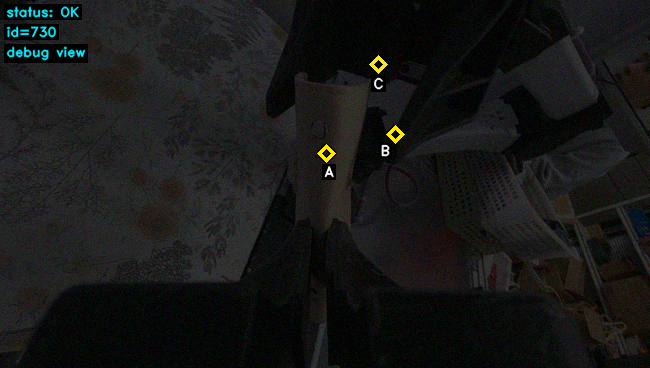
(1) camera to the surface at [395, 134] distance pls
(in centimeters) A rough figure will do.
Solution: about 15 centimeters
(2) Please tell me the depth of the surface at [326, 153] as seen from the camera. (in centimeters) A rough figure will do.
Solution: about 12 centimeters
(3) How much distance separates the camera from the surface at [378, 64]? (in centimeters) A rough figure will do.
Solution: about 21 centimeters
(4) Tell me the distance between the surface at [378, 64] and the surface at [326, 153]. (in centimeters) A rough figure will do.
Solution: about 12 centimeters
